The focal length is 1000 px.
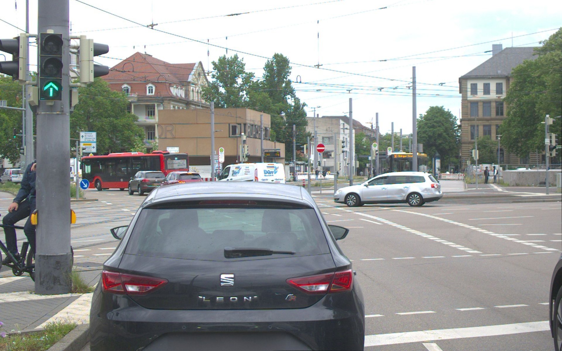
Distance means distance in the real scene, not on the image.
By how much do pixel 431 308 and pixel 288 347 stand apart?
6.08m

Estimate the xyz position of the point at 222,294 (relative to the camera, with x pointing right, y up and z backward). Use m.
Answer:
(-0.32, -0.69, -5.69)

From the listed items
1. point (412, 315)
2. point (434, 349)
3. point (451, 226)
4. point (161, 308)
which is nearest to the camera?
point (161, 308)

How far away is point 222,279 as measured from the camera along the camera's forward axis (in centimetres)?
572

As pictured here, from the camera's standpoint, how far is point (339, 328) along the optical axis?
5.71m

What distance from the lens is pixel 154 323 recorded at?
5.61m

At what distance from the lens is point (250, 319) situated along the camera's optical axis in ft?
18.6

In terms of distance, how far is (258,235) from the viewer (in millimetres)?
5656

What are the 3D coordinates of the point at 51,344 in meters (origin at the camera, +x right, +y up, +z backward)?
(-1.87, -1.41, -8.23)

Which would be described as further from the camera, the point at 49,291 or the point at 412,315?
the point at 49,291

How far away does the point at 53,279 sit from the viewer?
12218 millimetres

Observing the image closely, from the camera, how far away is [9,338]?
26.9 ft

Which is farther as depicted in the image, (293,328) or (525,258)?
(525,258)

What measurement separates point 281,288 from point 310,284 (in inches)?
6.8

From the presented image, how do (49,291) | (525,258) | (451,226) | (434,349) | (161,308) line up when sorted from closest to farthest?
(161,308) → (434,349) → (49,291) → (525,258) → (451,226)

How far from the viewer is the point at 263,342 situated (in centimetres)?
563

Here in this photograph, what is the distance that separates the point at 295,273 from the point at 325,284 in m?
0.18

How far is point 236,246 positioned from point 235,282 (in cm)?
21

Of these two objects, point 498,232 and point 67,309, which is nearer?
point 67,309

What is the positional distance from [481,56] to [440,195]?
9.22 meters

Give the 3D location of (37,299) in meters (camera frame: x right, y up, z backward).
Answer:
(-2.89, -1.52, -11.98)

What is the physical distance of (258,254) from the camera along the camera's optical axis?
576 centimetres

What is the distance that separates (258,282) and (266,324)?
0.79 feet
